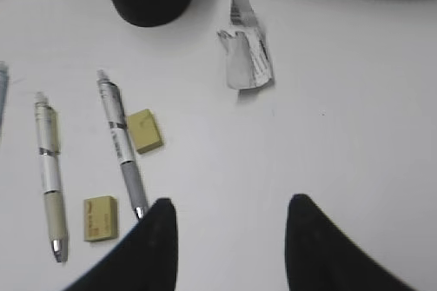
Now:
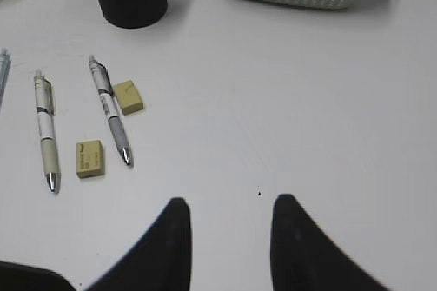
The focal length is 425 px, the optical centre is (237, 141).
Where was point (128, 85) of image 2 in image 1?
[143, 117]
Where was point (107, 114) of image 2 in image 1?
[119, 157]
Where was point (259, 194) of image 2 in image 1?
hidden
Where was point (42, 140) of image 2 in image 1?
[45, 193]
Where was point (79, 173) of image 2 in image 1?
[88, 240]
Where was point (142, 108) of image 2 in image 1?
[161, 144]
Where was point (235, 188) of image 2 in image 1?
[272, 265]
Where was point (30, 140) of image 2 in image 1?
[34, 188]
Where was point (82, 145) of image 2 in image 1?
[90, 203]
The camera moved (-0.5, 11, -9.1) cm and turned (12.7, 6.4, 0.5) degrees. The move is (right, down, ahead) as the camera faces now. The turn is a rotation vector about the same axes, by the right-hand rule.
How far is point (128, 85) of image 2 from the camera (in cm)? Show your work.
Match in image 1: (143, 117)
Lens distortion: small
Without the rotation = (143, 117) rotated by (-12.7, -6.4, -0.5) degrees = (90, 214)
Parallax in y = 214 - 85 = 129 px
Pixels from centre = 214 - 141 = 73 px
Depth = (focal length * move down - pixels from centre * move ahead) / parallax = (425 * 11 - 73 * (-9.1)) / 129 = (4675 - (-664.3)) / 129 = 5339.3 / 129 = 41.4 cm
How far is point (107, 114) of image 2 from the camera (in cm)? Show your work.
Match in image 1: (119, 157)
Lens distortion: small
Without the rotation = (119, 157) rotated by (-12.7, -6.4, -0.5) degrees = (61, 258)
Parallax in y = 258 - 114 = 144 px
Pixels from centre = 258 - 141 = 117 px
Depth = (focal length * move down - pixels from centre * move ahead) / parallax = (425 * 11 - 117 * (-9.1)) / 144 = (4675 - (-1064.7)) / 144 = 5739.7 / 144 = 39.9 cm
